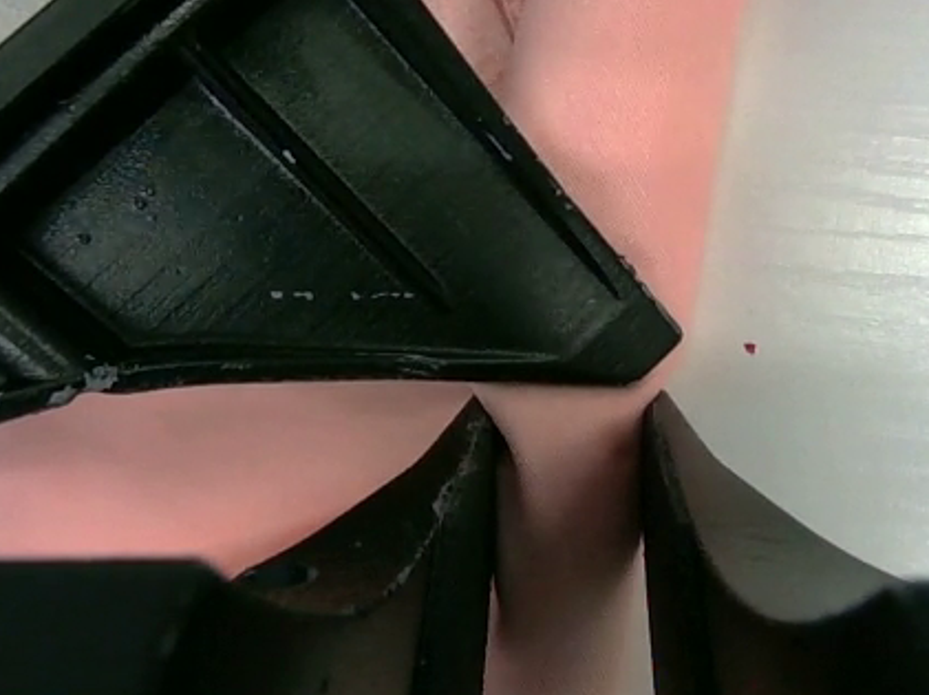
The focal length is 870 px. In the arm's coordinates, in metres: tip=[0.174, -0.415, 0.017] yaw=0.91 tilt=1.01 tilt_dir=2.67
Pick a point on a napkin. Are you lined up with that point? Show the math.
Napkin: at (618, 104)
Going straight down, the gripper lands at: (565, 412)
Offset right in the picture ≈ 0.013 m
Offset up in the picture ≈ 0.050 m
Picture right, in the arm's axes = (cos(yaw), sin(yaw)) = (cos(0.91), sin(0.91)) = (0.614, 0.790)
Picture up, in the arm's axes = (-sin(yaw), cos(yaw)) = (-0.790, 0.614)
Move = offset right × picture right + offset up × picture up = 0.013 × (0.614, 0.790) + 0.050 × (-0.790, 0.614) = (-0.032, 0.041) m
Goal = tip + move = (0.174, -0.415) + (-0.032, 0.041) = (0.142, -0.374) m
Length of the move = √((-0.032)² + 0.041²) = 0.052 m
Lined up (within 0.02 m)? 0.052 ≥ 0.02, so no
